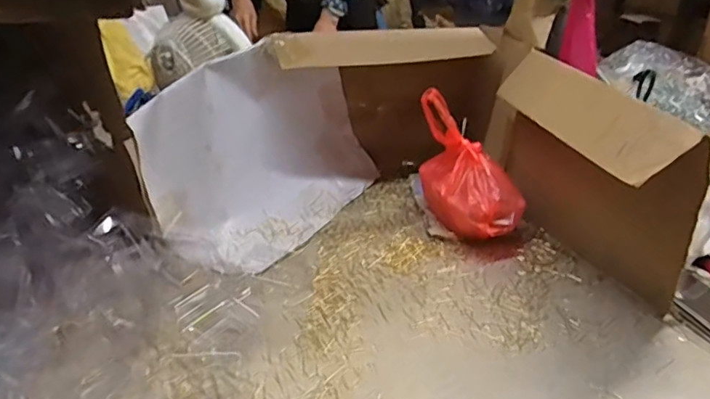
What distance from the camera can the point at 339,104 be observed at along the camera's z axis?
0.98m

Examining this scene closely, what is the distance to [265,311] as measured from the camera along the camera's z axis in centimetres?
66.3

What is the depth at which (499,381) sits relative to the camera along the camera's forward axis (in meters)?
0.56

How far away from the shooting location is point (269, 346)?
611 millimetres

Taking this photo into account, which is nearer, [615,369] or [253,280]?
[615,369]

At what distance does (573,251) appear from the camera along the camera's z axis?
2.563ft

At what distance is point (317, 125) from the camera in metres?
0.95

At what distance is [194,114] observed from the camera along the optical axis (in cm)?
81.9

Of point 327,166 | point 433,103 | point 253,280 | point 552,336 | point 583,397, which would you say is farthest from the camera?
point 327,166

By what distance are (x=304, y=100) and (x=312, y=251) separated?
0.29 m

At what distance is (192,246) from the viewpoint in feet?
2.35

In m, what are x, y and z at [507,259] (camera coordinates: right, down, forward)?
(0.224, 0.088, 0.775)

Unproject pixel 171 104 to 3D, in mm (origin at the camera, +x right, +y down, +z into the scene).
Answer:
(-246, -129, 783)

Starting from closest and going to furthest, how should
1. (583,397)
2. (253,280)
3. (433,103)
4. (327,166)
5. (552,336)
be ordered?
(583,397) → (552,336) → (253,280) → (433,103) → (327,166)

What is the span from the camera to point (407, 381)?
56.1 centimetres

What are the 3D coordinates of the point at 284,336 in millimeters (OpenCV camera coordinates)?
(-78, 155, 627)

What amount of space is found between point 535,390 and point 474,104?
584 millimetres

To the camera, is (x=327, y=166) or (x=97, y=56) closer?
(x=97, y=56)

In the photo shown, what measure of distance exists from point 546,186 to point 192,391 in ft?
1.77

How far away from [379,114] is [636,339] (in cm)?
57.0

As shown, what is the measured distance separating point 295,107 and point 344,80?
0.339ft

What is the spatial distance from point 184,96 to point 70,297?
12.68 inches

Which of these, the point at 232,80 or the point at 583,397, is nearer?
the point at 583,397
